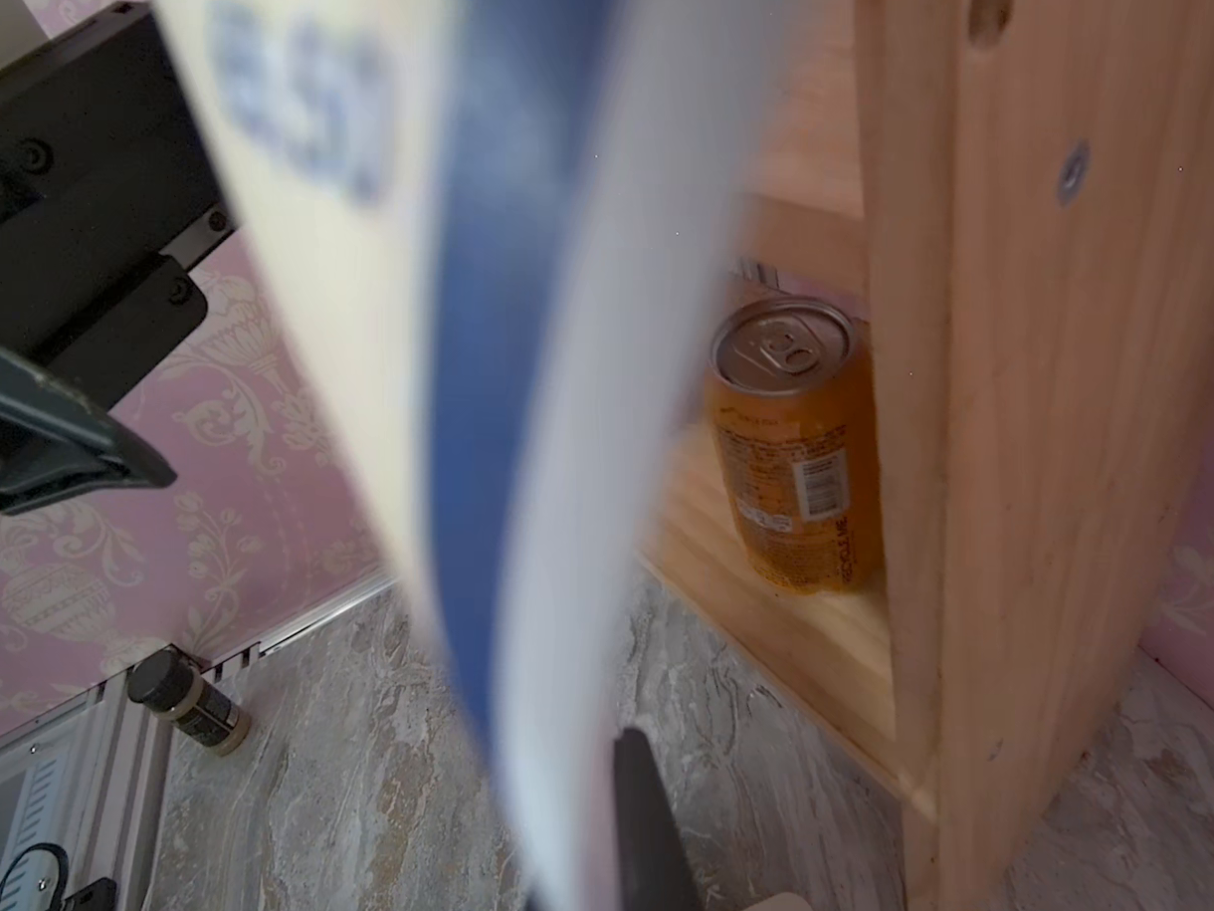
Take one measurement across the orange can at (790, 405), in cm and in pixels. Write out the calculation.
True size: about 12.0 cm
Edge pixels: (785, 294), (801, 594)
Apparent size = sqrt((801 - 785)^2 + (594 - 294)^2) = 300 px
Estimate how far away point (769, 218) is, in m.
0.127
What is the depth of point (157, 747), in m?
0.626
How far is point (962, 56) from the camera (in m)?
0.084
